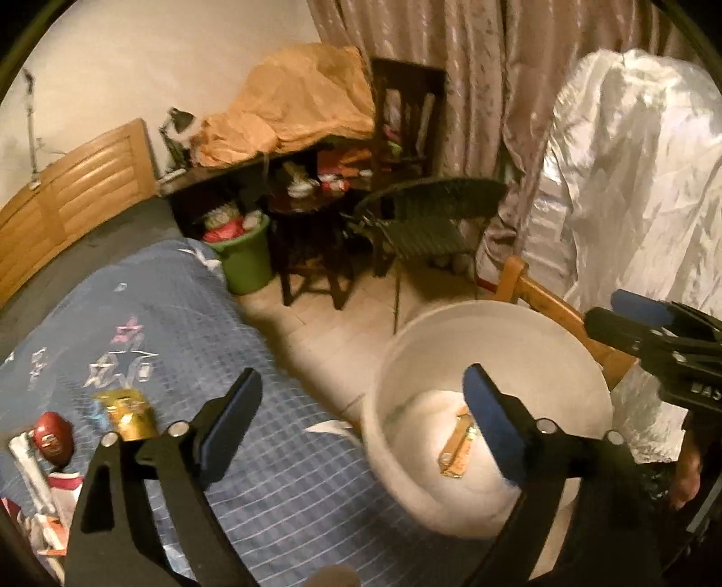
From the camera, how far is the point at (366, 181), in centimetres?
I'd estimate 113.6 cm.

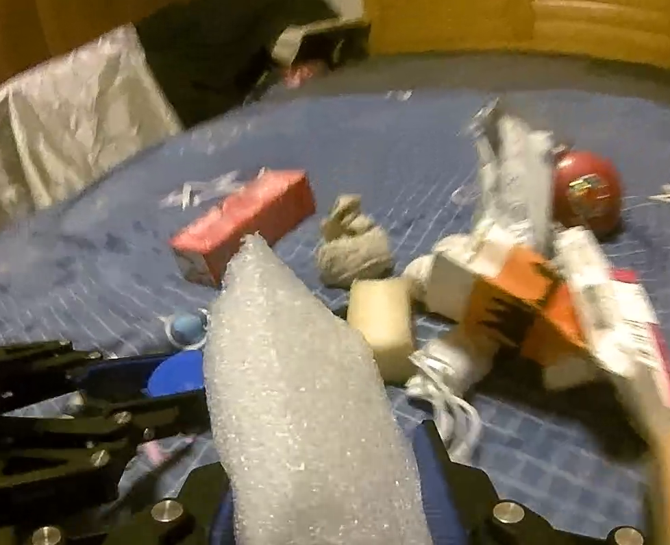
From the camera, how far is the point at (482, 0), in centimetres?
I'd estimate 140.5 cm.

